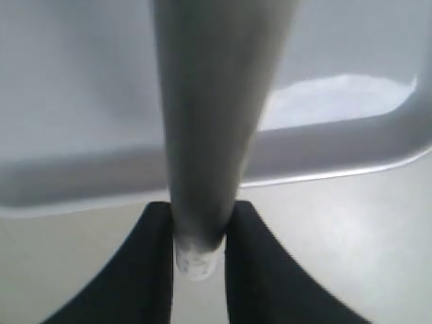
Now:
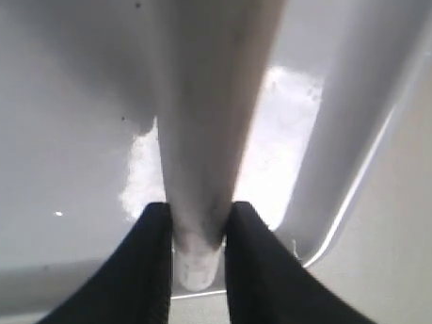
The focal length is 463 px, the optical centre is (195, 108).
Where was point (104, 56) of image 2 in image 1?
out of view
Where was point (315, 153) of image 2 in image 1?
out of view
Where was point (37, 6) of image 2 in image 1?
out of view
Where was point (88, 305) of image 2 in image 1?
on the gripper
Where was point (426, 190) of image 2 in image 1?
out of view
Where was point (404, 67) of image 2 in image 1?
out of view
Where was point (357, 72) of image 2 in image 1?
out of view
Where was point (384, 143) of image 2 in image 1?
out of view
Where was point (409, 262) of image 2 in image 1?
out of view
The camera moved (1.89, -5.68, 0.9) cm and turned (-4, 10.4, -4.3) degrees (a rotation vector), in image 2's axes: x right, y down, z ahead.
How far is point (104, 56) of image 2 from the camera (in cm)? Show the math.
Match in image 1: out of view, so can't triangulate
Depth ~ 10.7 cm
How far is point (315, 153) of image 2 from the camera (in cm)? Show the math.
Match in image 1: out of view, so can't triangulate
Depth ~ 14.5 cm
